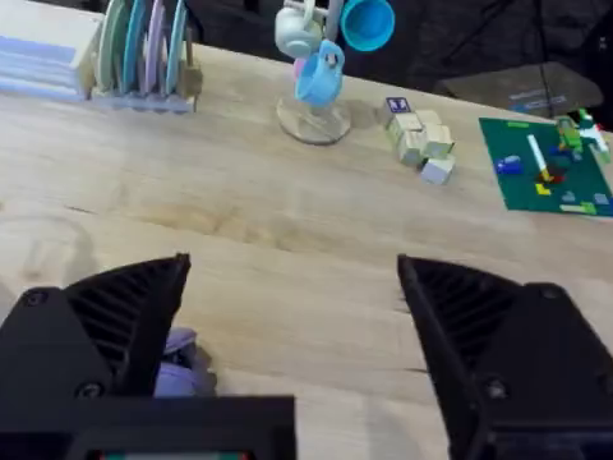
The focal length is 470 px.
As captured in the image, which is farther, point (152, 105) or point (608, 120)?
point (608, 120)

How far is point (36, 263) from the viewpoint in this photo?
45.8 cm

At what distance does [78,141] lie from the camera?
54.5cm

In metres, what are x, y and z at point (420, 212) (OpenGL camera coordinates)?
(0.139, 0.021, -0.577)

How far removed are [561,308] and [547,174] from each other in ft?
1.811

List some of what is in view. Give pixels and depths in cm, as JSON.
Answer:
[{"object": "bag", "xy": [181, 364], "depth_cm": 38.8}, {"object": "plate rack", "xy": [142, 58], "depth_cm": 54.1}, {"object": "green board", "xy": [549, 166], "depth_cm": 62.9}, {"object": "mug stand", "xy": [313, 123], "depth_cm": 61.6}]

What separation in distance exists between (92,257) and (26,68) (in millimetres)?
276

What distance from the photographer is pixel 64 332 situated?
0.123m

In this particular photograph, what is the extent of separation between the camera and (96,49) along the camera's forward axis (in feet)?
1.881

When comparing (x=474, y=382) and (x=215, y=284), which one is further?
(x=215, y=284)

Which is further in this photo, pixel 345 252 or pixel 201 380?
pixel 345 252

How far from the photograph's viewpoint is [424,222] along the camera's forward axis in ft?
1.867

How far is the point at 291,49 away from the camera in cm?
52.0

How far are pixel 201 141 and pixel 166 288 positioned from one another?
446mm

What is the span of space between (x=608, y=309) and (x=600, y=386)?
522 millimetres

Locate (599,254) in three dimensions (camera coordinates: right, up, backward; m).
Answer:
(0.360, -0.031, -0.589)

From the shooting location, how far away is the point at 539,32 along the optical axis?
2.322m

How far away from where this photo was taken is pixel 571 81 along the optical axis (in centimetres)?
208.4
